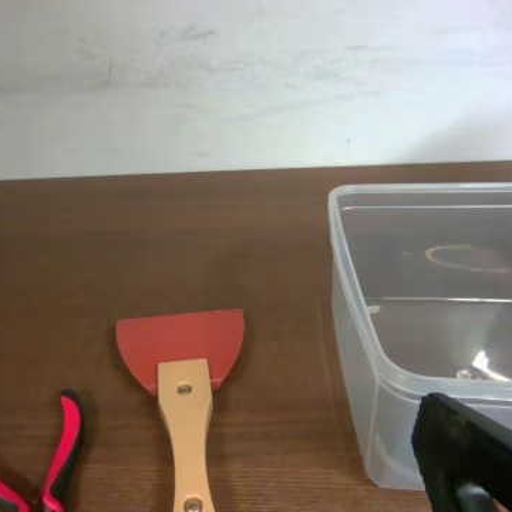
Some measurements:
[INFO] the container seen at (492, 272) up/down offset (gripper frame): 3.5 inches down
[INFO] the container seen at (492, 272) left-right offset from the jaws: 8.6 inches to the right
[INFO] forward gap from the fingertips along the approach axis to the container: 9.1 inches
